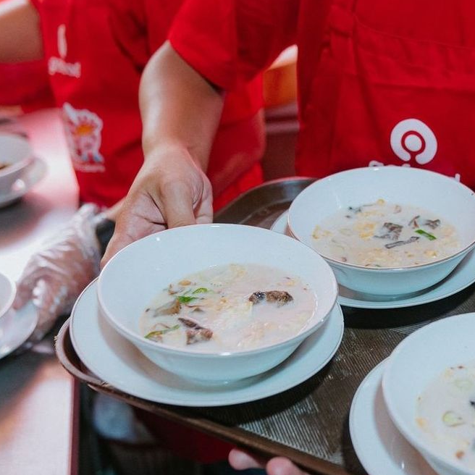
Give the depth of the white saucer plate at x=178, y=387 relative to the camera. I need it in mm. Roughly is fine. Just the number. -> 565
